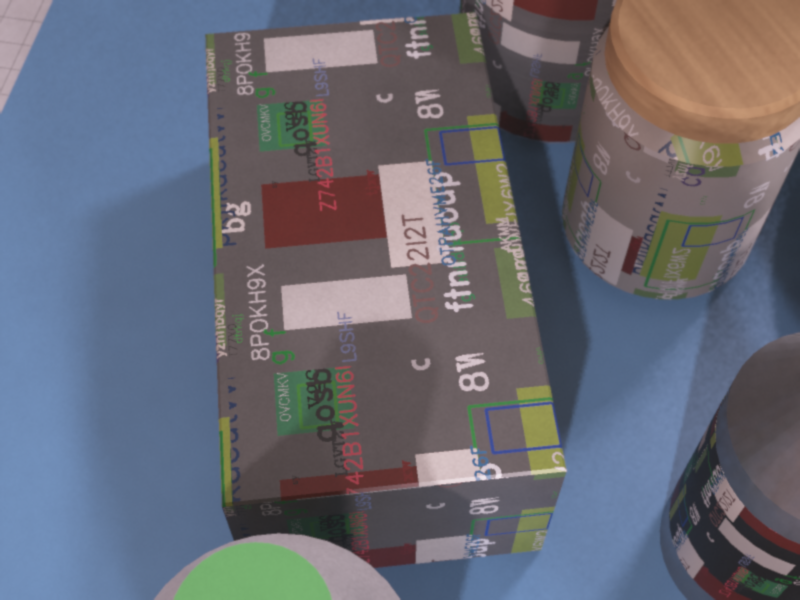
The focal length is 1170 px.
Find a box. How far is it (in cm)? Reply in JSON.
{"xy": [373, 296], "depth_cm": 33.2}
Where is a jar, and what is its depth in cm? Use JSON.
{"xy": [683, 141], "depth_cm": 33.5}
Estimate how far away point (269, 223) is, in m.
0.34
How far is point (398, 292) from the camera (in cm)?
33.2
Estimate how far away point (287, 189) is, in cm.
35.1
